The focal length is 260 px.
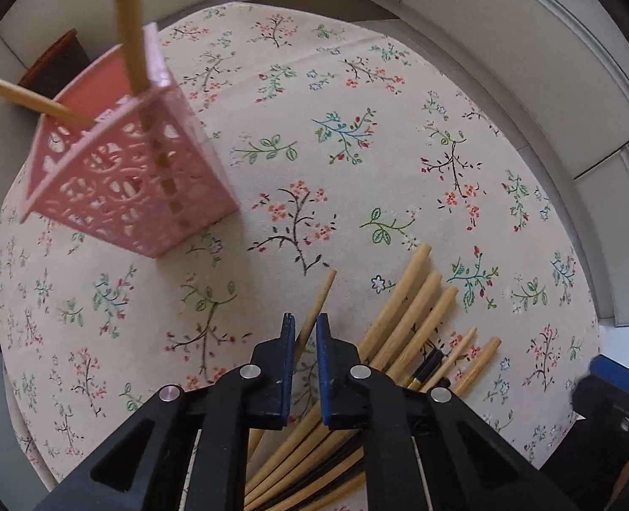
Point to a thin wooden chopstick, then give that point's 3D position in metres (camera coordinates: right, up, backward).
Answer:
(322, 295), at (0.005, -0.022, -0.141)

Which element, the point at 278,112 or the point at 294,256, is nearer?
the point at 294,256

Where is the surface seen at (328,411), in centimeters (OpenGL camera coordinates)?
(0.4, -4.6, -6.7)

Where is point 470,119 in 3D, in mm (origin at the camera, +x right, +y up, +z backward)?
(135, 118, -172)

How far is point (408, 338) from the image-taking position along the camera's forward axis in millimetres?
137

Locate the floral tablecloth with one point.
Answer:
[350, 160]

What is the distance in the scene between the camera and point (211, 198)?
12.5 cm

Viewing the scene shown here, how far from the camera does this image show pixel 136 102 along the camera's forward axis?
0.05m

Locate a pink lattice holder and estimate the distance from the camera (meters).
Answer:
[130, 173], 0.076 meters

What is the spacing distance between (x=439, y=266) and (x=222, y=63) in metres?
0.25

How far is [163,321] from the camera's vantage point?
0.14 meters

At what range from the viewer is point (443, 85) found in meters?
0.18

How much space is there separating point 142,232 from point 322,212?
0.337 ft

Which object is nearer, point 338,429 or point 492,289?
point 338,429

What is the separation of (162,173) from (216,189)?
34 mm

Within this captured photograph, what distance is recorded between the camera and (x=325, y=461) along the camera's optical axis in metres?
0.12

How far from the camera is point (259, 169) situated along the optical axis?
0.16 m

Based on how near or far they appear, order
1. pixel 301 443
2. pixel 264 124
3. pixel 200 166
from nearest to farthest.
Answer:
pixel 200 166 → pixel 301 443 → pixel 264 124

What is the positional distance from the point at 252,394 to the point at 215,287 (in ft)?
0.28

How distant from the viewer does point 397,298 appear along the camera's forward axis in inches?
5.32
